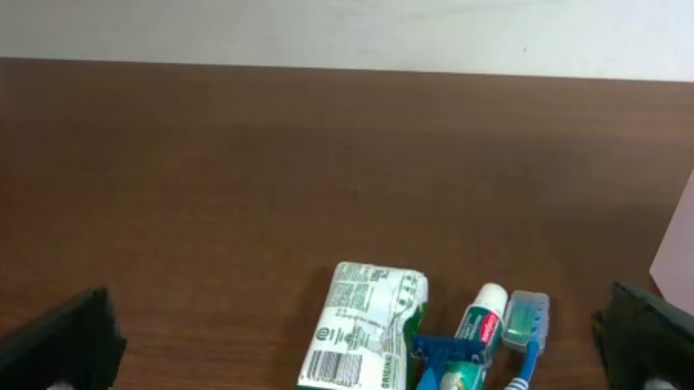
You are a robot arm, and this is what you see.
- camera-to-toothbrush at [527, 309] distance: 28.6cm.
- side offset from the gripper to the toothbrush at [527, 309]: Right 9.5cm.
